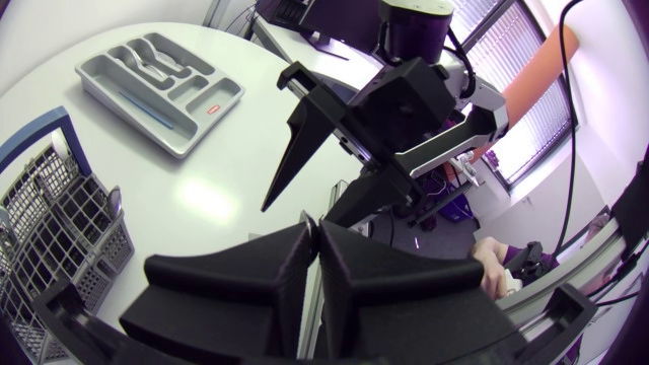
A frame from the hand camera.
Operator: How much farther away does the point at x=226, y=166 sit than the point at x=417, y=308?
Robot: 37.7 centimetres
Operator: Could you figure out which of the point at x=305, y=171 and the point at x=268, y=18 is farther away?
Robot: the point at x=268, y=18
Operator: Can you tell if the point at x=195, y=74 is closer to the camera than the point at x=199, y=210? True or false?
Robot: false
